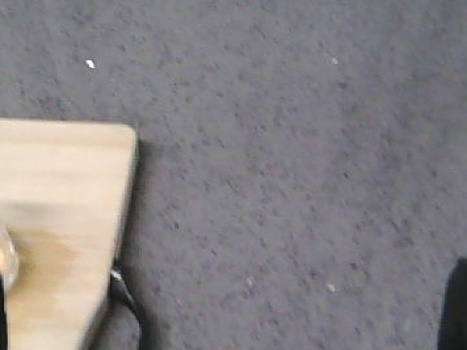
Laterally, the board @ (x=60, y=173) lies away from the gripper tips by 8.3 cm to the left.
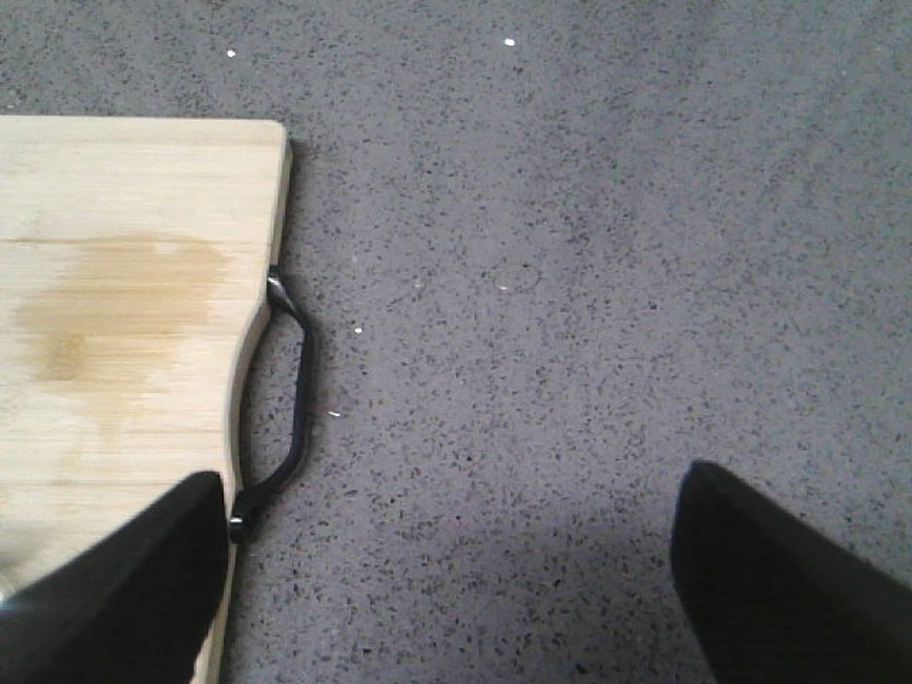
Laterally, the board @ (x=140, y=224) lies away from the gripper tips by 13.5 cm to the left.
